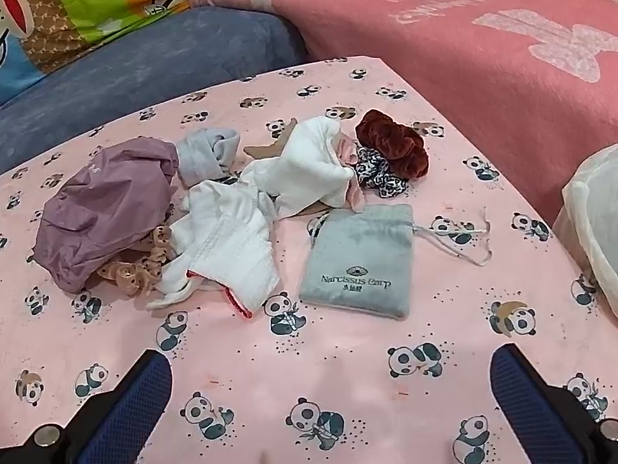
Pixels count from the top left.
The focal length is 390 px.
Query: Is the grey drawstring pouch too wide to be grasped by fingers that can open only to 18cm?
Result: no
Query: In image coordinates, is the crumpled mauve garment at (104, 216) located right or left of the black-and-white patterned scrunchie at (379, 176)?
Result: left
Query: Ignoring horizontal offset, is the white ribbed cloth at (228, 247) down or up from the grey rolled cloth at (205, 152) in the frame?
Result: down
